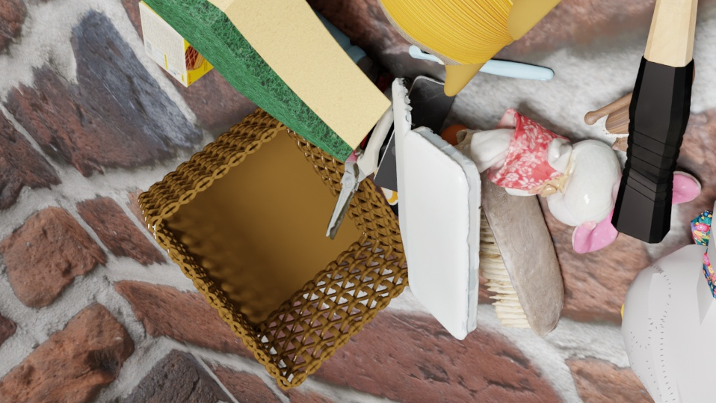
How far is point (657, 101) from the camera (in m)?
0.527
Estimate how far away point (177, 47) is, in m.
0.890
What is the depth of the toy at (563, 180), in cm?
61.6
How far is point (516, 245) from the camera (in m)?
0.702
